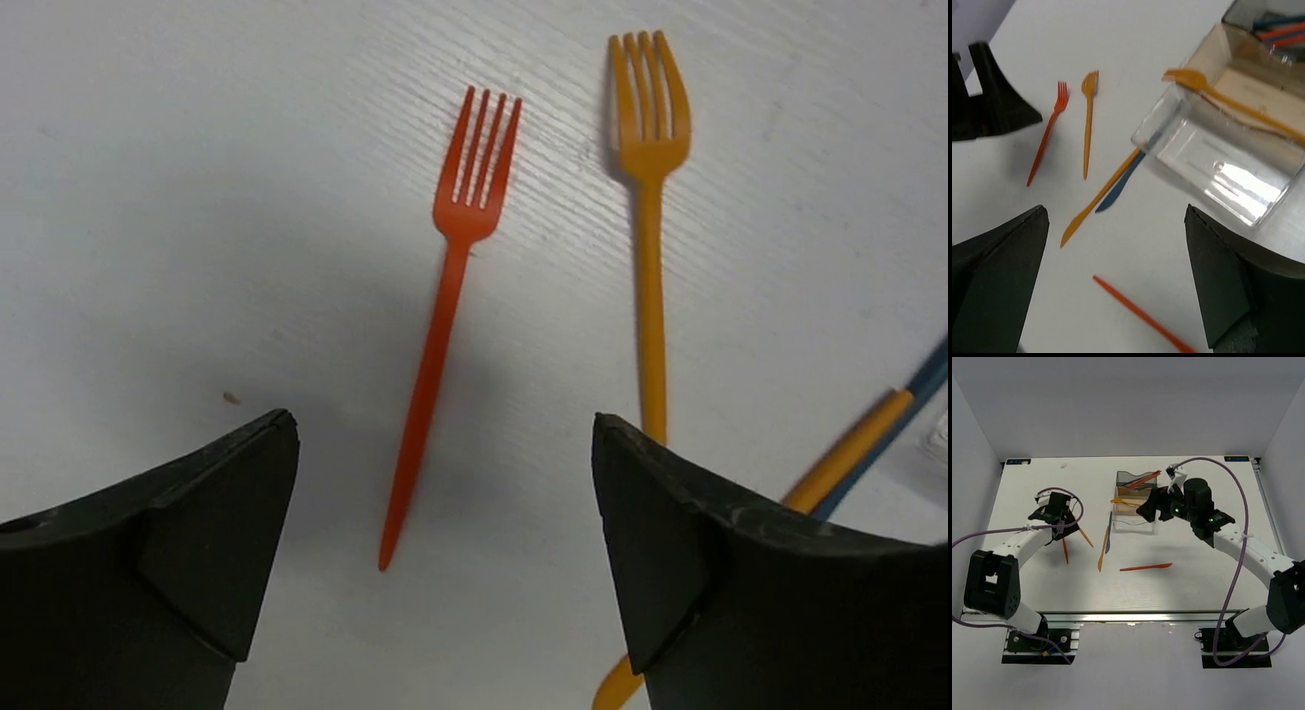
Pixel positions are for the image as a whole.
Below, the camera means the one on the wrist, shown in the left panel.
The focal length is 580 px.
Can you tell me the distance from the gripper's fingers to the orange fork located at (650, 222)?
~10.6 cm
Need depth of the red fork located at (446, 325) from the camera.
~20.6 cm
